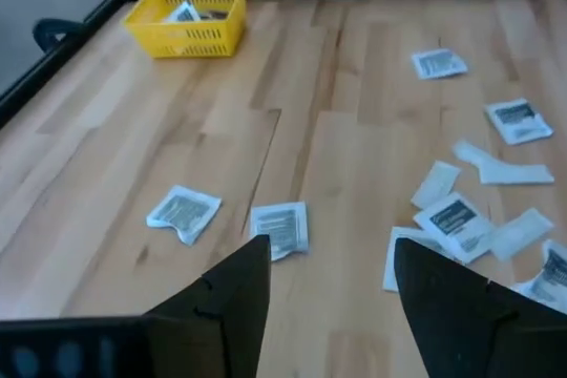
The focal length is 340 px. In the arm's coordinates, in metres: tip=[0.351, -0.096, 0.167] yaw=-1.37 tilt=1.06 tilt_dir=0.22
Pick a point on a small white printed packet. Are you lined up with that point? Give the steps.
Small white printed packet: at (184, 213)
Spot straight below the gripper: (329, 371)
Offset right in the picture ≈ -0.130 m
Offset up in the picture ≈ 0.136 m
Picture right, in the arm's axes = (cos(yaw), sin(yaw)) = (cos(-1.37), sin(-1.37)) = (0.199, -0.980)
Picture up, in the arm's axes = (-sin(yaw), cos(yaw)) = (0.980, 0.199)
Move = offset right × picture right + offset up × picture up = -0.130 × (0.199, -0.980) + 0.136 × (0.980, 0.199) = (0.107, 0.154) m
Target = tip + move = (0.351, -0.096) + (0.107, 0.154) = (0.458, 0.058) m
Distance to move = √(0.107² + 0.154²) = 0.188 m
Lined up (within 0.02 m)? 0.188 ≥ 0.02, so no
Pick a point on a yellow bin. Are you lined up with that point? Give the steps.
Yellow bin: at (193, 38)
Spot straight below the gripper: (329, 371)
Offset right in the picture ≈ -0.160 m
Offset up in the picture ≈ 0.390 m
Picture right, in the arm's axes = (cos(yaw), sin(yaw)) = (cos(-1.37), sin(-1.37)) = (0.199, -0.980)
Picture up, in the arm's axes = (-sin(yaw), cos(yaw)) = (0.980, 0.199)
Move = offset right × picture right + offset up × picture up = -0.160 × (0.199, -0.980) + 0.390 × (0.980, 0.199) = (0.350, 0.234) m
Target = tip + move = (0.351, -0.096) + (0.350, 0.234) = (0.701, 0.138) m
Distance to move = √(0.350² + 0.234²) = 0.421 m
Lined up (within 0.02 m)? 0.421 ≥ 0.02, so no
